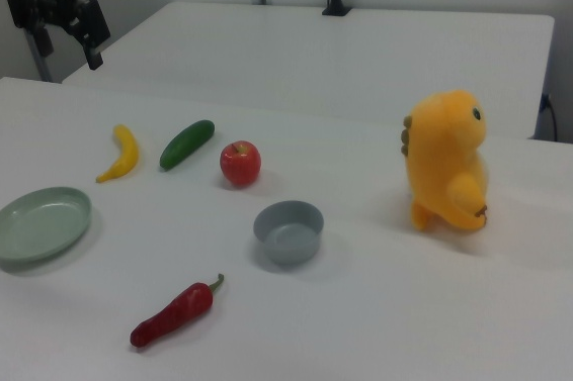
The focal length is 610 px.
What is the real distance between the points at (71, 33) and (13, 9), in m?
0.105
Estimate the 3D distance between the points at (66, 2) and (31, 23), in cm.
8.2
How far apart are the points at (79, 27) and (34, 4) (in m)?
0.069
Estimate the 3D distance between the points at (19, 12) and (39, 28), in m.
0.035
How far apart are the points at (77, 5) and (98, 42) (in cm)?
5.4
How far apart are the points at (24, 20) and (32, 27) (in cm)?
2.5
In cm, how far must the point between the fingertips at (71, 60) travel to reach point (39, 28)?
6.1
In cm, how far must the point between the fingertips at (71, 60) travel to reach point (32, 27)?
6.7
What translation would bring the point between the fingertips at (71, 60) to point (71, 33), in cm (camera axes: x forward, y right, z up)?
-6.5, 1.9, 2.7
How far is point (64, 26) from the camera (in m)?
0.812
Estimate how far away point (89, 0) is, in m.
0.790
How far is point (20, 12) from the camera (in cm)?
85.3
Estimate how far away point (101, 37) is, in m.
0.814
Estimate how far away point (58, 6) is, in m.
0.802
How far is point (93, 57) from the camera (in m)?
0.839
